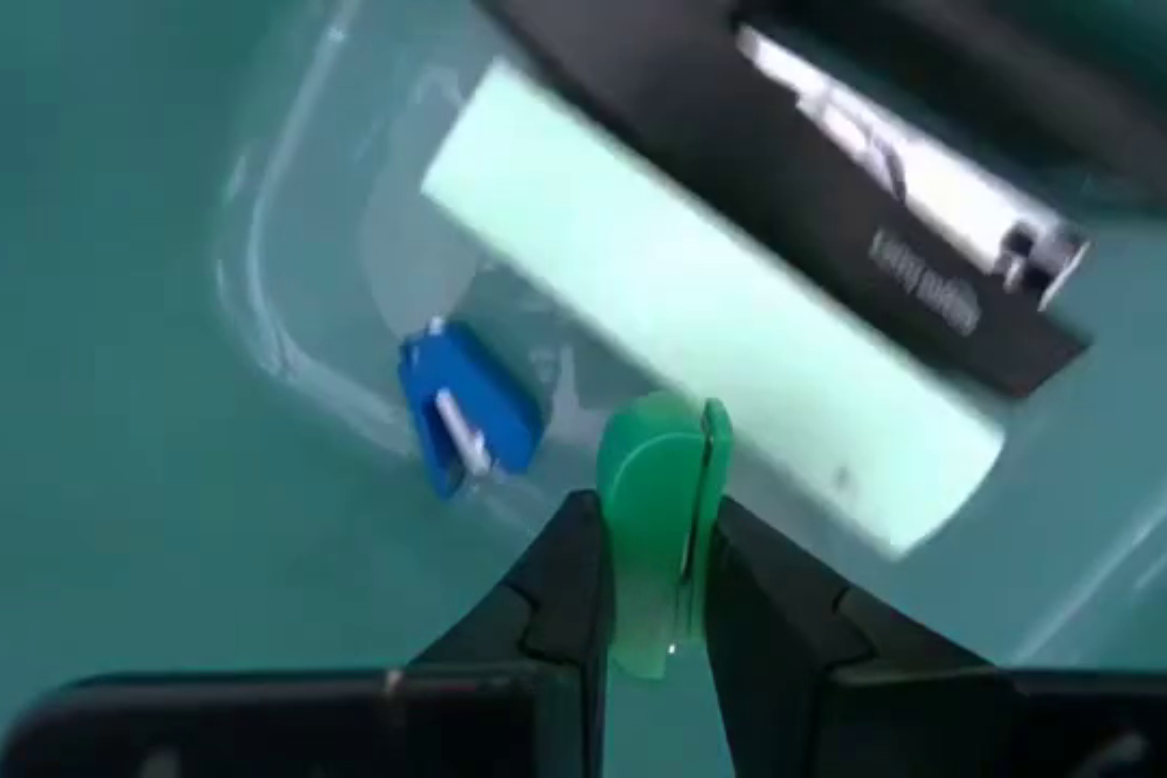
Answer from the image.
Question: Could you tell me how long the blue stapler remover located at x=476, y=418 is in the real world?
Answer: 36 mm.

Question: For this image, determine the depth of the blue stapler remover located at x=476, y=418.
Answer: 162 mm.

Question: How wide does the hand have to open to take the blue stapler remover located at x=476, y=418?
Answer: 26 mm.

